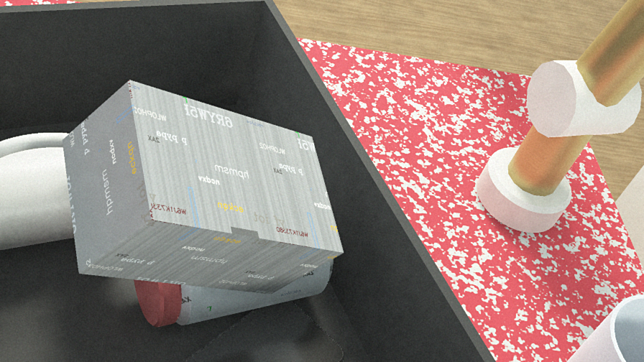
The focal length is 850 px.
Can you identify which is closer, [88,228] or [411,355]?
[88,228]

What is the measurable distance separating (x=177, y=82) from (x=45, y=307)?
0.762ft

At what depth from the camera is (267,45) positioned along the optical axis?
710mm

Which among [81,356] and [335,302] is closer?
[81,356]

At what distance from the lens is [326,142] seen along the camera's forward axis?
64.5 centimetres

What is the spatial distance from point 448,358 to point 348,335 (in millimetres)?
116

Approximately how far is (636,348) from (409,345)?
194 mm

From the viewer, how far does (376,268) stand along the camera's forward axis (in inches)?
23.89

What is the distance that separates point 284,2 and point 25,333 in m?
1.927

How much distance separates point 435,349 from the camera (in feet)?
1.821

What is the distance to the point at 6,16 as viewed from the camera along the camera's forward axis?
611mm

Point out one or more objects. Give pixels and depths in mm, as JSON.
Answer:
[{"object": "box", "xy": [195, 195], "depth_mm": 472}]

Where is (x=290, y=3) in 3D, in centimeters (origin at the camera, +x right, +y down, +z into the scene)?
(-9.0, -50.1, 240.5)

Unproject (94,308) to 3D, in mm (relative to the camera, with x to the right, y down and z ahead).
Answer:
(-160, 90, 600)

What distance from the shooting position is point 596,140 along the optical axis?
235.5cm

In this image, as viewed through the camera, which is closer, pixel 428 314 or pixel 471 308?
pixel 428 314

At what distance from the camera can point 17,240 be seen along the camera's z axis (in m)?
0.584

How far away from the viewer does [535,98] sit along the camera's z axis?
28.13 inches
